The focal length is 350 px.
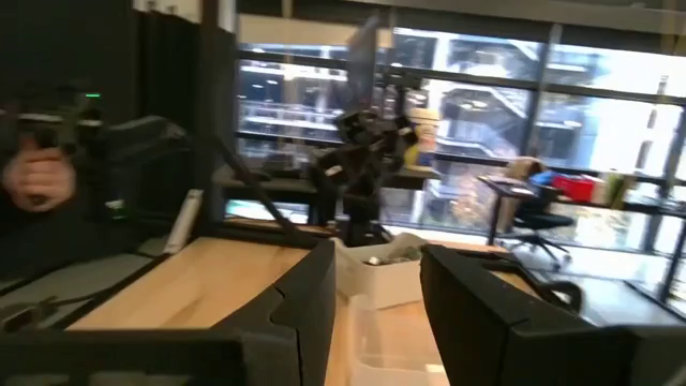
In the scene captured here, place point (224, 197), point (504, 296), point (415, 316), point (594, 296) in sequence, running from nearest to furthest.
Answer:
point (504, 296) < point (415, 316) < point (224, 197) < point (594, 296)

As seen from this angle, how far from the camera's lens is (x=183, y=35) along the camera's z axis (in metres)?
2.647

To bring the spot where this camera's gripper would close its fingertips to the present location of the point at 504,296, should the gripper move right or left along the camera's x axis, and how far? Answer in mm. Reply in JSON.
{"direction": "right", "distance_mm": 20}

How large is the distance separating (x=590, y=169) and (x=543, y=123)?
0.704 meters

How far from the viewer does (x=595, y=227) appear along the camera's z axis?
3630mm

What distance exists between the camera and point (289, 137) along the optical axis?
3695mm

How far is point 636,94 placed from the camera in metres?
3.521

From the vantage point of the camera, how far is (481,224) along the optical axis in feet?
12.091

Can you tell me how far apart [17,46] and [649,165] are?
201.23 inches

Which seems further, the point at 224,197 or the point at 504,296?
the point at 224,197

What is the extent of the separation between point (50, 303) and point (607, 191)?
2.907 metres

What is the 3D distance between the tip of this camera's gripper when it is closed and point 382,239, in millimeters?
669

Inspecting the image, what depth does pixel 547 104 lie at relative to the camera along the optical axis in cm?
360.0

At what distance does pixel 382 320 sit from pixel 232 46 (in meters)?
3.728

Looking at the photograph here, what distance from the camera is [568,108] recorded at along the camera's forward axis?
11.787 ft

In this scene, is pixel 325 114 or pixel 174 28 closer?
pixel 174 28

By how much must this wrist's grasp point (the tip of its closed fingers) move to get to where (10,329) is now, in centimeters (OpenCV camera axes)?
(-36.9, 12.2, 25.5)

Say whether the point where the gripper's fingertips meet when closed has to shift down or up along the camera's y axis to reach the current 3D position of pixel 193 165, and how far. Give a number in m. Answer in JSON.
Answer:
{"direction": "up", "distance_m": 0.086}

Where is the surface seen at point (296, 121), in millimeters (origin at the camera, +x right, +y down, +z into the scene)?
(-563, -775, 3642)

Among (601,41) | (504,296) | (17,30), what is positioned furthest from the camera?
(601,41)

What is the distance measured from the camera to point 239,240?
2.632ft

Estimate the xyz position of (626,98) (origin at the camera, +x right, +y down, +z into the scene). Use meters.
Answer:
(2.823, -1.001, 3.530)

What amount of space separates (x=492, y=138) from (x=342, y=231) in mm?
3343

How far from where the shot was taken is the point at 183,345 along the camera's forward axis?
0.035 meters

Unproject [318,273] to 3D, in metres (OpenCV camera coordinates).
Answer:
(-0.007, 0.018, 0.081)

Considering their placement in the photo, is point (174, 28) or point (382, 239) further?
point (174, 28)

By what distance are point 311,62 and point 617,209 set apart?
294.0cm
